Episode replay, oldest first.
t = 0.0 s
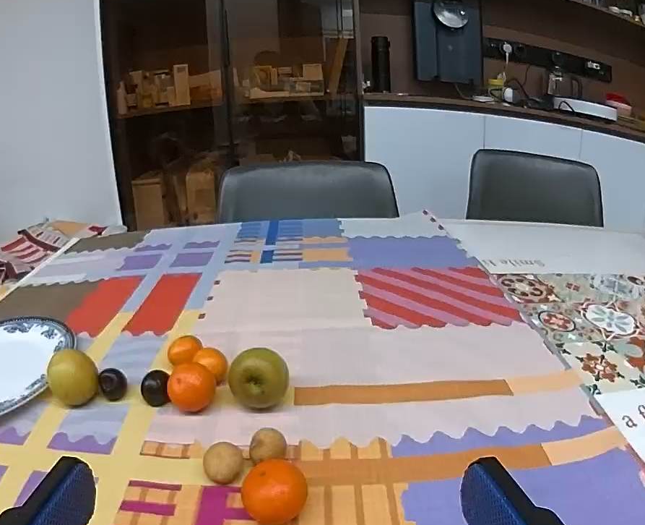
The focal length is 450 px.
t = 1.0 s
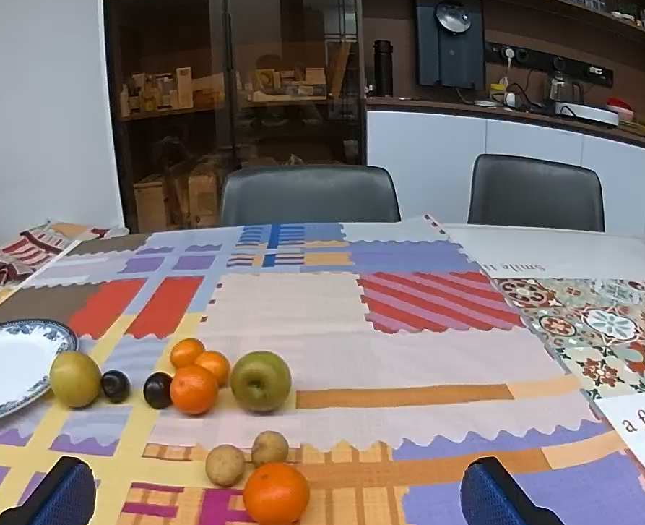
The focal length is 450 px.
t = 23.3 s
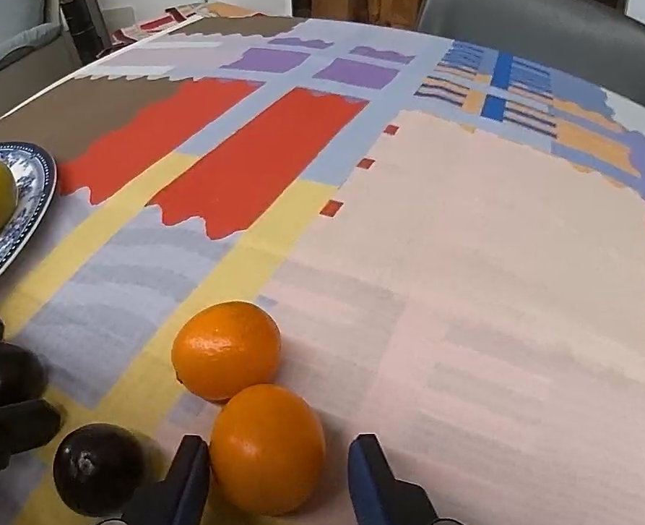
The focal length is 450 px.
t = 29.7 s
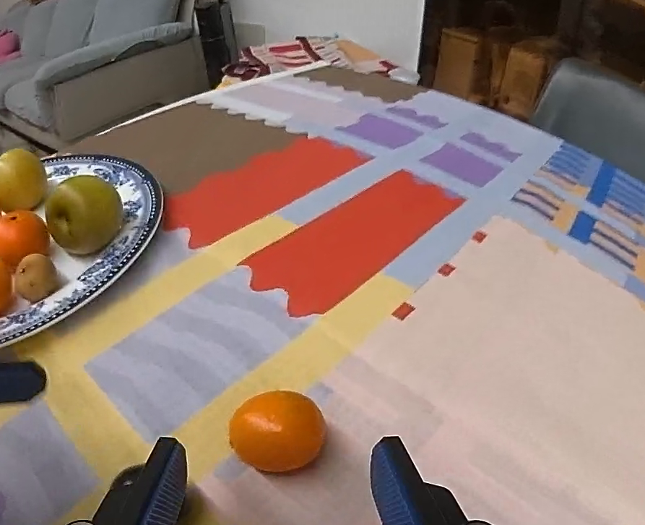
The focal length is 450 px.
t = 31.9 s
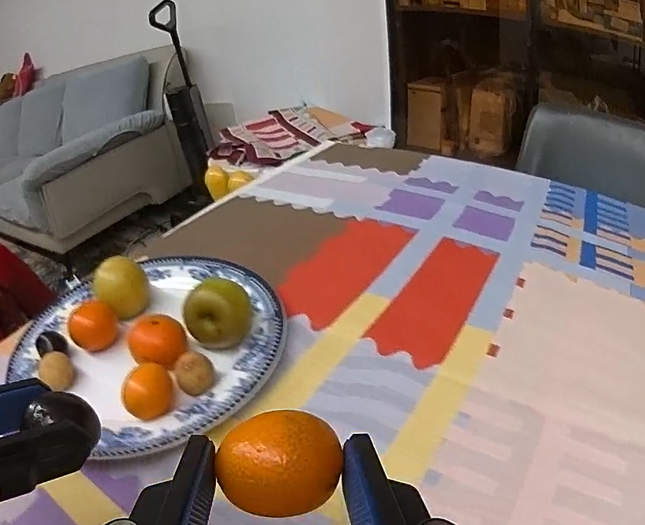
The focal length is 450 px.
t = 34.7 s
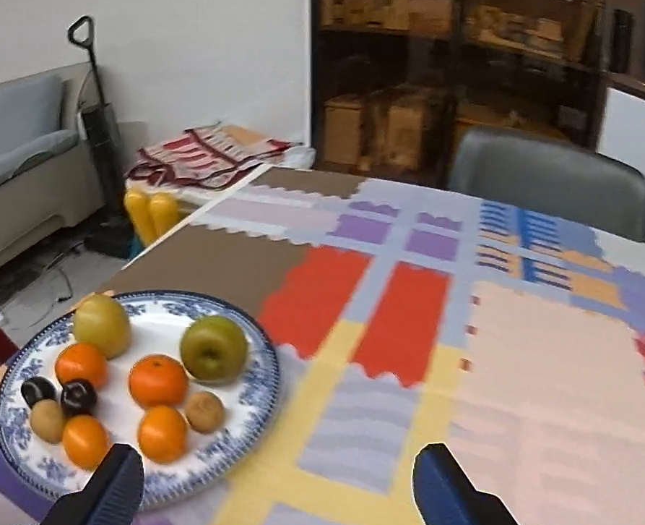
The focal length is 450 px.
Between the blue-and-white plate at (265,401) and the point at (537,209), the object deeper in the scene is the point at (537,209).
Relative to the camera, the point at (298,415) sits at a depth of 287 millimeters.
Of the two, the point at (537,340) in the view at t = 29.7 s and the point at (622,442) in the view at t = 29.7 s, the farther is the point at (537,340) in the view at t = 29.7 s.
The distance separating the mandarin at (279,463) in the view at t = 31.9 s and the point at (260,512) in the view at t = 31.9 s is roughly 16 millimeters.
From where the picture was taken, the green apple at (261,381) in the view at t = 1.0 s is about 328 millimeters away.
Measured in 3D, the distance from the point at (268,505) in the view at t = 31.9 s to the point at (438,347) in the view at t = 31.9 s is 222 millimeters.
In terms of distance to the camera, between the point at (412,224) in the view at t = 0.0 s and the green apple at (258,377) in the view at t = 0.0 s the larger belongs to the point at (412,224) in the view at t = 0.0 s.
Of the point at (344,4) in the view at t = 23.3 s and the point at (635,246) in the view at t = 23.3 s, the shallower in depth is the point at (635,246) in the view at t = 23.3 s.
